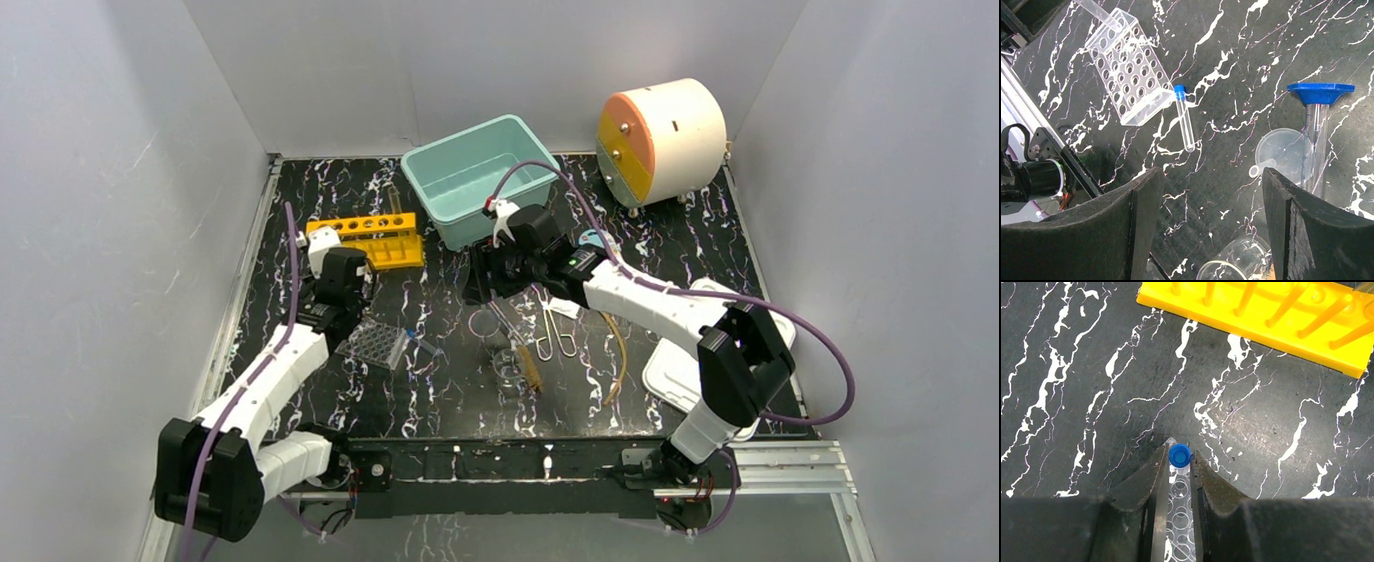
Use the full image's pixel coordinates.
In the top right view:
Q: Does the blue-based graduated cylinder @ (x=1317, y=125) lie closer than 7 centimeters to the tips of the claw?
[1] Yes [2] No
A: 2
